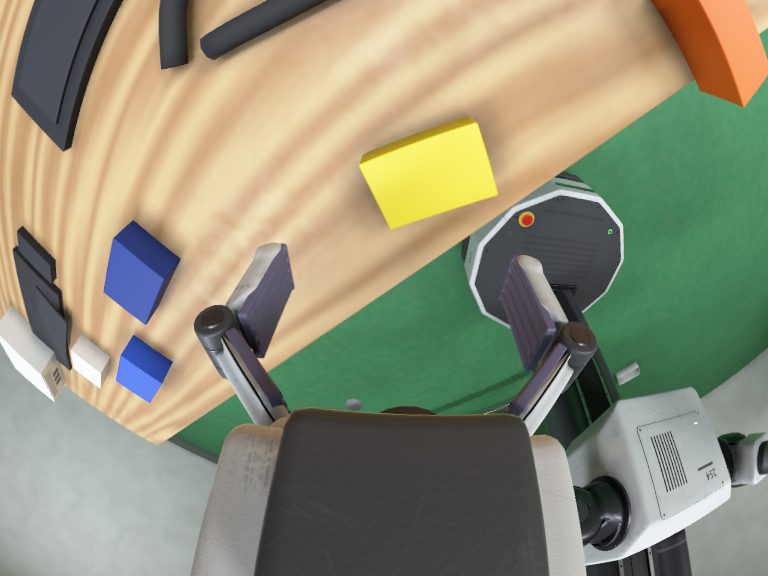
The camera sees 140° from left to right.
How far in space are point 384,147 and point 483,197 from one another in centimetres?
8.4

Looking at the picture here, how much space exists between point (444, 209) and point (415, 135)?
0.200 feet

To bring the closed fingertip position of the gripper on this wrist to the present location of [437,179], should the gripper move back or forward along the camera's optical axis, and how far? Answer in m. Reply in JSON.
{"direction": "forward", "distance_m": 0.080}

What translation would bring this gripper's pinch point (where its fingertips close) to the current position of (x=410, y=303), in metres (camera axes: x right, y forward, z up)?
(0.110, 1.232, -0.076)

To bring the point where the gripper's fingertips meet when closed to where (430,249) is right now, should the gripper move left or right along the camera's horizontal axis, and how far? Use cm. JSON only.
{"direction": "right", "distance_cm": 3.7}

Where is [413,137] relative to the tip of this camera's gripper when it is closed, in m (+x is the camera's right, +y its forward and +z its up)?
(0.015, 0.076, 0.103)

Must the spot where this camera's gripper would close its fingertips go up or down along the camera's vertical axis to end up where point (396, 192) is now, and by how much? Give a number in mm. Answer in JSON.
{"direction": "up", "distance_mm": 63}

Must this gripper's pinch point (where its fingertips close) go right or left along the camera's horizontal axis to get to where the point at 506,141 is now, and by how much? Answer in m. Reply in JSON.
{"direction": "right", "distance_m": 0.091}

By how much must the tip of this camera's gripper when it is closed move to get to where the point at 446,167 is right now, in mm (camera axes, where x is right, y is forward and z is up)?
(38, 74, 78)

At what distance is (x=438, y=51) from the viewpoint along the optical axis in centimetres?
17.8

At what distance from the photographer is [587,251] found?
84.0 centimetres

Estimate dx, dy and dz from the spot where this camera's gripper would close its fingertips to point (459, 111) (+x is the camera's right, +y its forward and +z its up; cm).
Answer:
(5.1, 7.1, 12.6)

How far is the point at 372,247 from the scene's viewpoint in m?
0.29

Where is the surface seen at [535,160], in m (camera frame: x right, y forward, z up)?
(0.127, 0.226, 0.107)

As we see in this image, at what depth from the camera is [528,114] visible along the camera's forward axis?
0.662ft

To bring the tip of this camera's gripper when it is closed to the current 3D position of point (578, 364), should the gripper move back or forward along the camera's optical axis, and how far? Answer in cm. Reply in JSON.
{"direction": "back", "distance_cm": 4.8}

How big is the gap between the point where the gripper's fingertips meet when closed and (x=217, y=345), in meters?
0.08

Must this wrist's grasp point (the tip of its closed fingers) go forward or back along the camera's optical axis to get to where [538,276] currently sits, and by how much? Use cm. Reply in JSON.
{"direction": "back", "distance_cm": 2.2}

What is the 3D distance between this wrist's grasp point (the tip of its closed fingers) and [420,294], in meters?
1.21

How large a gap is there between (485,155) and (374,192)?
0.09m
